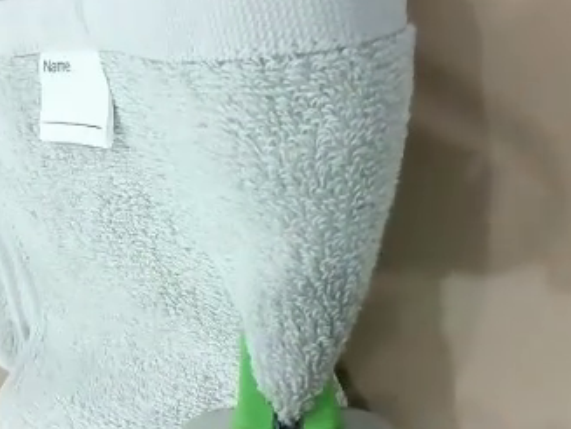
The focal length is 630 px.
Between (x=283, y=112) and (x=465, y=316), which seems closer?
(x=283, y=112)

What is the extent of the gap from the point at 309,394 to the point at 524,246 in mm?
64

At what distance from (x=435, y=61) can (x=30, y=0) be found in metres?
0.111

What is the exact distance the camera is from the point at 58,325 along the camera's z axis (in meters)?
0.215

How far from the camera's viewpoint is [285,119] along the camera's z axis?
118 millimetres

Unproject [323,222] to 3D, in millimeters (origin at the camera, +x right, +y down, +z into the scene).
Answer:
(8, 2, 124)

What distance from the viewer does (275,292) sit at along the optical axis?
0.419ft

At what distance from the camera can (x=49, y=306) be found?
213 millimetres

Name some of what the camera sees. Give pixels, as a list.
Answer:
- folded cream towel (178,197)

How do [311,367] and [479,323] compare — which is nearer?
[311,367]

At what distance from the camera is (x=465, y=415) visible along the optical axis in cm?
17.7

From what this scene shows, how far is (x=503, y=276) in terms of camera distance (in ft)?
0.506

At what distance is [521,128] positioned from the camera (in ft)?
0.450

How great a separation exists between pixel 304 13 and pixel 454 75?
0.149 ft

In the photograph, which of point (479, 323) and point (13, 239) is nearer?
point (479, 323)

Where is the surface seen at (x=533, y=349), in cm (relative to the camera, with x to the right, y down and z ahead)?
(6.7, 3.6, 15.9)

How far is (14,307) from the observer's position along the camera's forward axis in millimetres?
220
